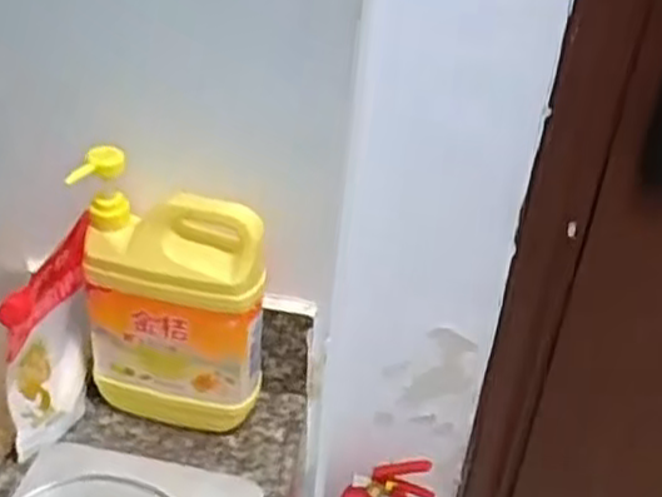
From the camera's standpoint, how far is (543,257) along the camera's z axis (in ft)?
4.010

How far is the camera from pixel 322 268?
116.1 cm

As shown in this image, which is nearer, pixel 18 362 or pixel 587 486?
pixel 18 362

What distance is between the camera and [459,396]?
4.323 ft

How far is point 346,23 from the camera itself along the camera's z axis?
639 mm

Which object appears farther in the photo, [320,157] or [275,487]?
[320,157]

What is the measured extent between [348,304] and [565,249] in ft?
1.017

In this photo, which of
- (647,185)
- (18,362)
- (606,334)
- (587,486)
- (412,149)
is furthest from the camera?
(587,486)

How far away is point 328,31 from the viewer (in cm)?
67.1

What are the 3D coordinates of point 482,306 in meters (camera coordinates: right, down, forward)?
(0.207, 0.079, 1.217)

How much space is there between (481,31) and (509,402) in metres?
0.939

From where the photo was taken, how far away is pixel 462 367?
4.238 feet

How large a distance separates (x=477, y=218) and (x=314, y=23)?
0.469 metres

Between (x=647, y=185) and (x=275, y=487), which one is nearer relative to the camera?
(x=275, y=487)

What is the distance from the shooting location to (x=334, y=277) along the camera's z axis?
1177 millimetres

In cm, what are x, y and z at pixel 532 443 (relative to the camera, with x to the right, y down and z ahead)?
(34.8, 33.8, 153.9)

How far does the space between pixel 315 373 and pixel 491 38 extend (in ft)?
1.215

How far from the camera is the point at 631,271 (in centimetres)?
130.2

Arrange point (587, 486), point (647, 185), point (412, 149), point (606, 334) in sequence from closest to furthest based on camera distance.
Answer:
point (412, 149)
point (647, 185)
point (606, 334)
point (587, 486)

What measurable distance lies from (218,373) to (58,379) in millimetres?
141

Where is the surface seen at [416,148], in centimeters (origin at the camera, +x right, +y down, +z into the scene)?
(8.7, -10.3, 90.7)

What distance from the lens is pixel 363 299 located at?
1208 mm

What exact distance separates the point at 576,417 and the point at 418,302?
48.8 cm
